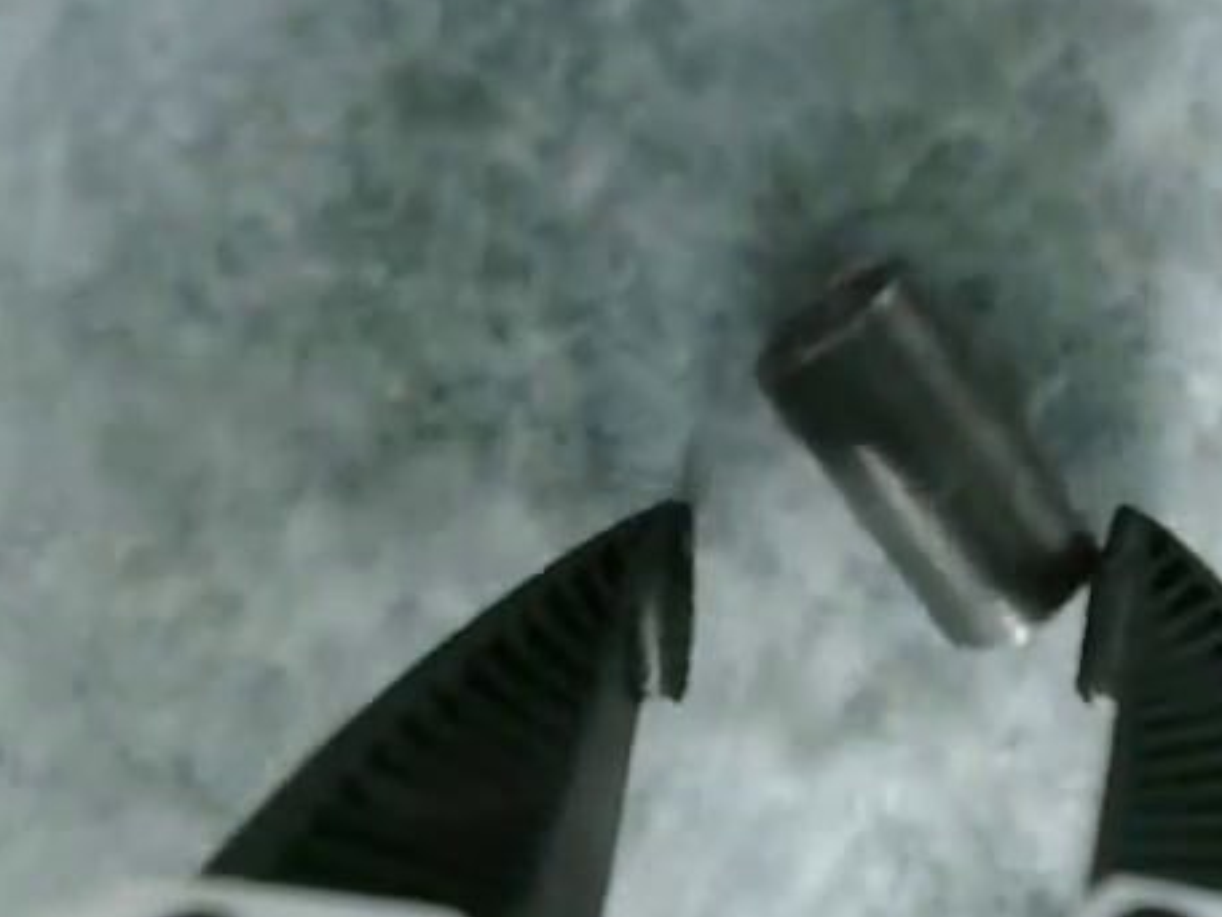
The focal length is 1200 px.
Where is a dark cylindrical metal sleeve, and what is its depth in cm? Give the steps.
Pixel: (925, 451)
Endpoints: (812, 298), (1052, 614)
Size in pixels = √((1052 - 812)² + (614 - 298)²) = 397 px
Physical size ≈ 3.9 cm
Distance from the camera = focal length · physical size / size in pixels = 1200 · 3.9 / 397 = 11.8 cm
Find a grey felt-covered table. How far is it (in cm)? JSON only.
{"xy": [306, 76], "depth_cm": 11.8}
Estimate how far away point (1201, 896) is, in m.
0.08
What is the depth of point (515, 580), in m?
0.12
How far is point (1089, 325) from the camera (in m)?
0.12
